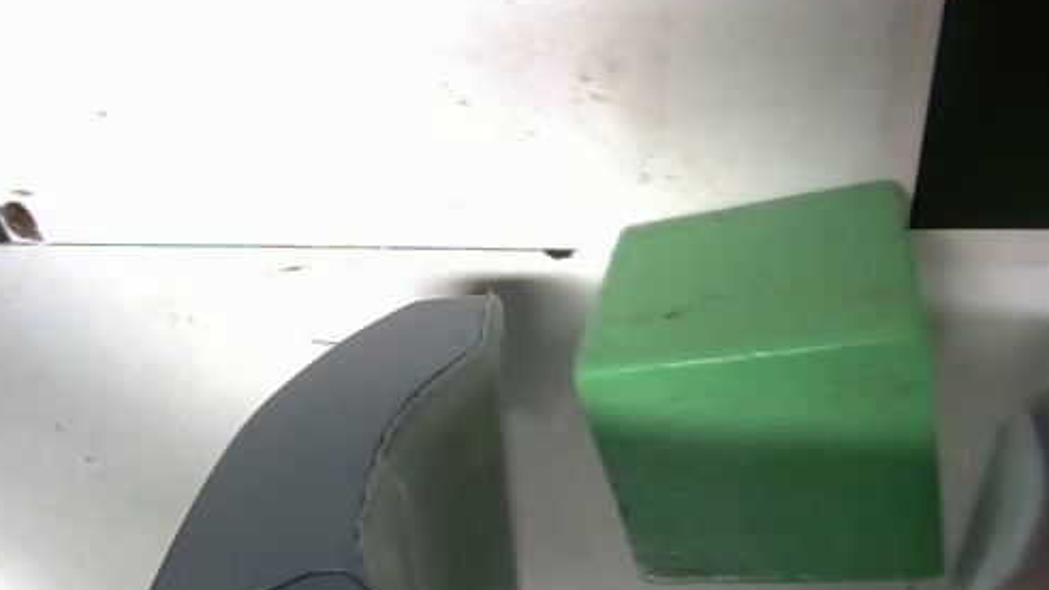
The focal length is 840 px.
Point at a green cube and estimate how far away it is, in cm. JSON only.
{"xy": [753, 368], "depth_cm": 9.3}
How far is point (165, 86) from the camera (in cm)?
14.0
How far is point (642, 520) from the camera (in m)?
0.110
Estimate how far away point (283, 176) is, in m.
0.144
